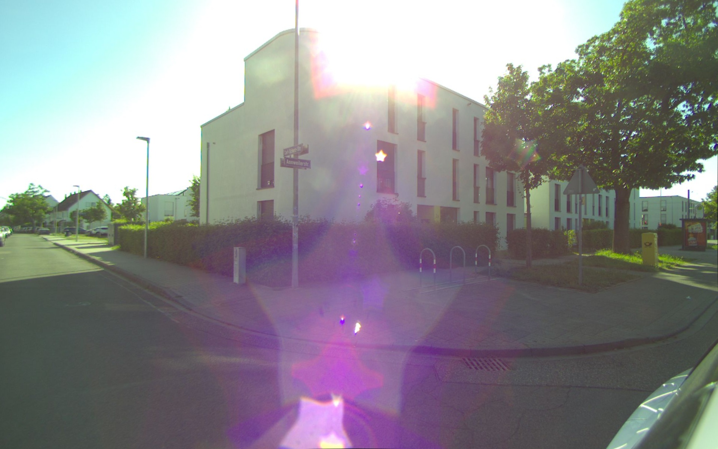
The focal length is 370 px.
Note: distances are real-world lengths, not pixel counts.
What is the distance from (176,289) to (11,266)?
985cm

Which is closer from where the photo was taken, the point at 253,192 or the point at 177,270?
the point at 177,270

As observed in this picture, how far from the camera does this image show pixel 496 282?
940cm

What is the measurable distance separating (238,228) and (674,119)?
815 inches

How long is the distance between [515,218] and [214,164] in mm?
20497

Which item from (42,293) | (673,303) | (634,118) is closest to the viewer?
(673,303)

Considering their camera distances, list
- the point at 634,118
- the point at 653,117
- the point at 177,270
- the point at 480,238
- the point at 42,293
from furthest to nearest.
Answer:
the point at 634,118
the point at 653,117
the point at 480,238
the point at 177,270
the point at 42,293

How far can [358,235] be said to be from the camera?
35.4 ft

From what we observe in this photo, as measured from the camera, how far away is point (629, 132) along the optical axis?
57.1ft

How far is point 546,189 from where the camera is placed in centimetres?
3144

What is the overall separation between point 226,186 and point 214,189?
4.72ft

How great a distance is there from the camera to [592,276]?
34.2 feet

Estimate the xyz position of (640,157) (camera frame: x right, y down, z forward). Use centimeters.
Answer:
(1354, -286, 1755)

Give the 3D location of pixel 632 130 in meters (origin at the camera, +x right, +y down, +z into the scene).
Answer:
(13.31, -4.12, 17.76)

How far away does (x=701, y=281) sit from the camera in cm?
1055

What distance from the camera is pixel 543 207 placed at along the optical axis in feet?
104

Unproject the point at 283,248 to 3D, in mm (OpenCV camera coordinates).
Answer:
(-1756, 670, 9253)

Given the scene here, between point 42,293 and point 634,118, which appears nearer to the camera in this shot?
point 42,293

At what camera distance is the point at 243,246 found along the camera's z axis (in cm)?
967

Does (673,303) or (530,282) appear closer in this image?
(673,303)

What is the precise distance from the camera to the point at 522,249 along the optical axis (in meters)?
17.0

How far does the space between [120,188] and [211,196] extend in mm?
22157

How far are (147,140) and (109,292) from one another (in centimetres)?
1094
